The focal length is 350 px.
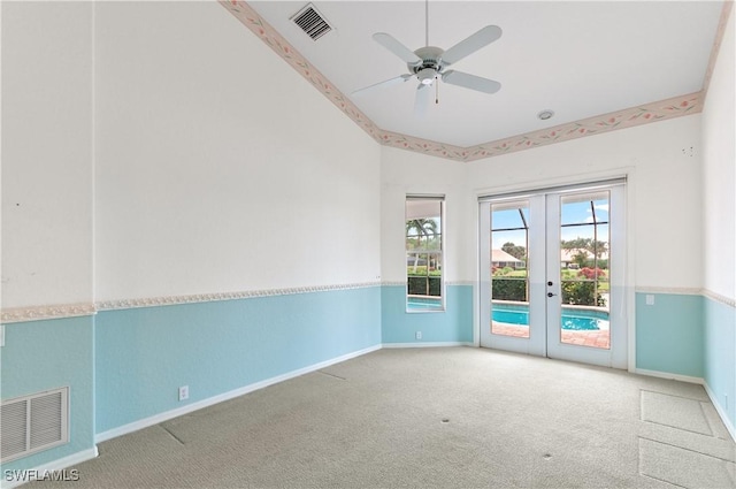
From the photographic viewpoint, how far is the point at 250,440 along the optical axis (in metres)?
2.59

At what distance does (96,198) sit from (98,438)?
170 centimetres

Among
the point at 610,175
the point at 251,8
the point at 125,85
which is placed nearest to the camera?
the point at 125,85

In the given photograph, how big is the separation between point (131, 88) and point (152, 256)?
1.29m

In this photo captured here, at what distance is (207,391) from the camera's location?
3.17m

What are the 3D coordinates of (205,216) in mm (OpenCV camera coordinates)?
(-1451, -246, 3158)

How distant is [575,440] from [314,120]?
4.06 meters

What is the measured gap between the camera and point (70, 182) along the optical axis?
229 cm

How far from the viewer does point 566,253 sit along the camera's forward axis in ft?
15.8

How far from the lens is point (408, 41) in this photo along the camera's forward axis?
11.3ft

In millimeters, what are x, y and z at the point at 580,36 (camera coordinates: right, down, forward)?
(1917, -1881, 3201)

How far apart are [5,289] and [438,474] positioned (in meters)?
2.79

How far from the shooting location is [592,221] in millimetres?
4621

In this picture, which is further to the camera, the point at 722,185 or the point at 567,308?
the point at 567,308

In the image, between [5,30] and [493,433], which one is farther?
[493,433]

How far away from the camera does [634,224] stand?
429 cm

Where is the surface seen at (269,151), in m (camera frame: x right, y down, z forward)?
(-1.03, -0.98, 3.73)

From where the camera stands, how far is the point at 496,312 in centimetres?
544

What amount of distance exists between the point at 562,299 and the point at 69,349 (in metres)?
5.25

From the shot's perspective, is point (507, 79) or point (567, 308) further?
point (567, 308)

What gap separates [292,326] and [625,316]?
404 centimetres

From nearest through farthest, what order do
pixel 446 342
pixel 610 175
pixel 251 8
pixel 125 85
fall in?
pixel 125 85
pixel 251 8
pixel 610 175
pixel 446 342

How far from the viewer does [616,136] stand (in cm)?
442
